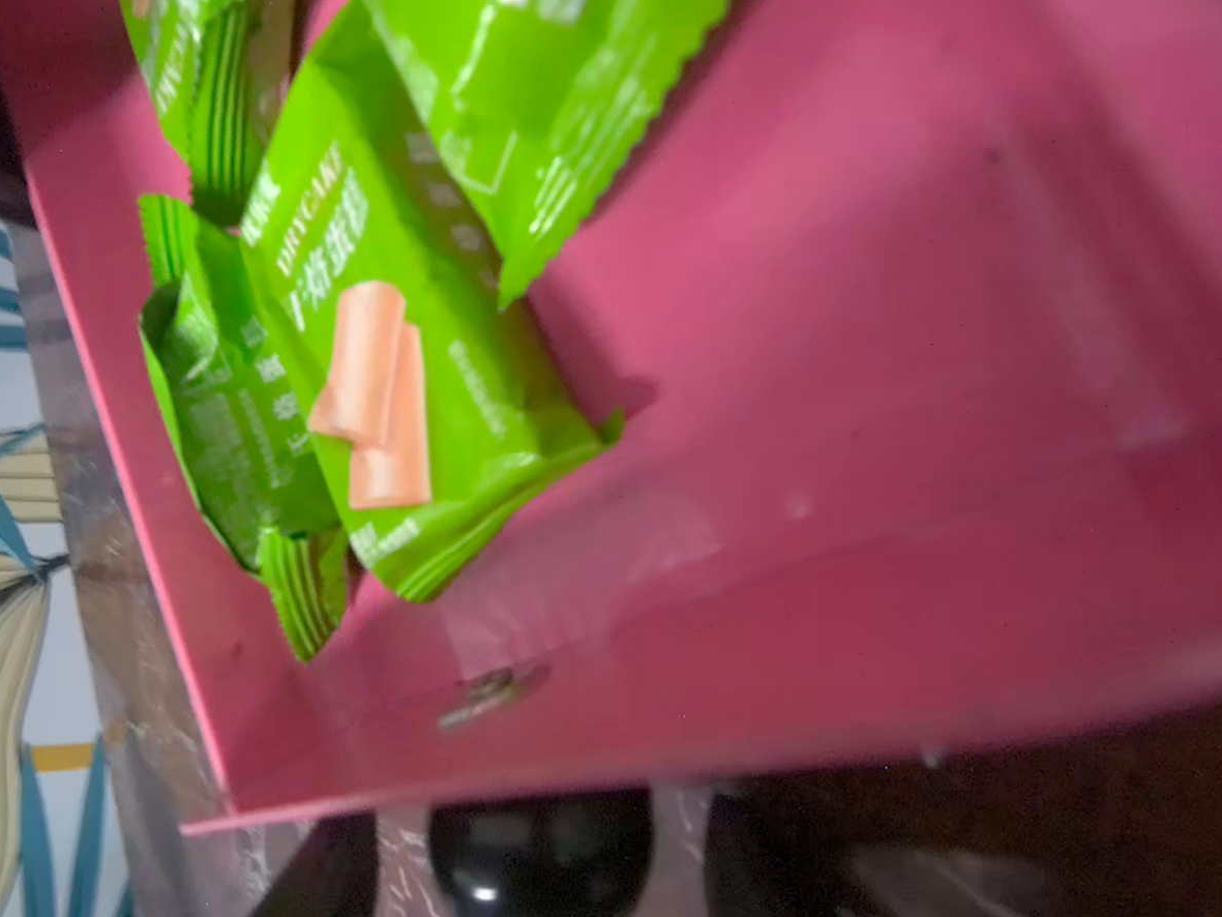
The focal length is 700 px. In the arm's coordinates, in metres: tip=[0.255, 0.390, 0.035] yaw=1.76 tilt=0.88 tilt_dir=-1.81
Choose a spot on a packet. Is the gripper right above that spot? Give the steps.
Packet: at (445, 422)
Spot straight below the gripper: (539, 835)
Offset right in the picture ≈ -0.012 m
Offset up in the picture ≈ 0.052 m
Picture right, in the arm's axes = (cos(yaw), sin(yaw)) = (cos(1.76), sin(1.76)) = (-0.188, 0.982)
Picture up, in the arm's axes = (-sin(yaw), cos(yaw)) = (-0.982, -0.188)
Move = offset right × picture right + offset up × picture up = -0.012 × (-0.188, 0.982) + 0.052 × (-0.982, -0.188) = (-0.049, -0.022) m
New position = tip + move = (0.255, 0.390) + (-0.049, -0.022) = (0.206, 0.368) m
Length of the move = √((-0.049)² + (-0.022)²) = 0.054 m
Lined up (within 0.02 m)? 0.054 ≥ 0.02, so no
